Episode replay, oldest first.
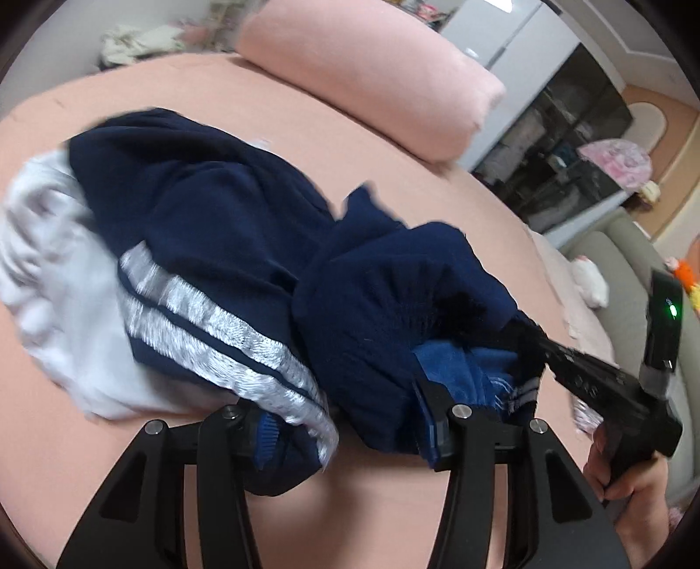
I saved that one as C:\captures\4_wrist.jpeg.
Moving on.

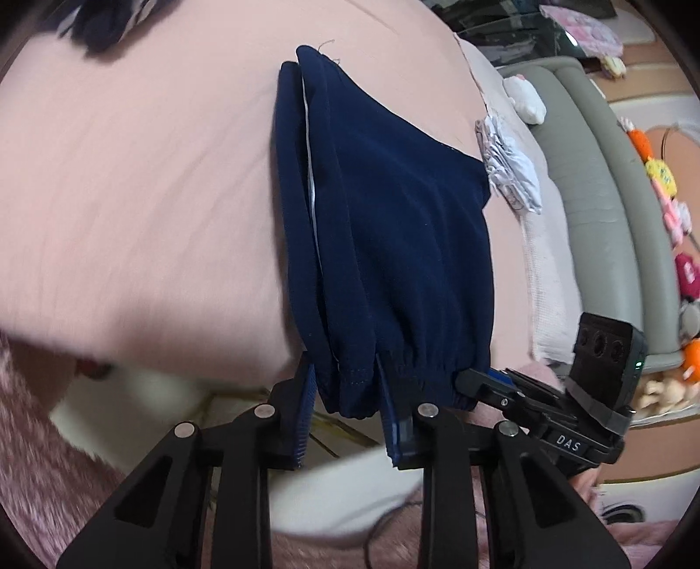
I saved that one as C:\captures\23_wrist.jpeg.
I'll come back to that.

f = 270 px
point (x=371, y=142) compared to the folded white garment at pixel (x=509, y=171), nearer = point (x=371, y=142)
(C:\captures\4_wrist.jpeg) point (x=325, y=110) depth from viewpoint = 522 millimetres
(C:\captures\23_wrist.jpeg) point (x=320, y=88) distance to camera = 151 millimetres
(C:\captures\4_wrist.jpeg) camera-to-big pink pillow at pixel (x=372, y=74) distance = 472 millimetres
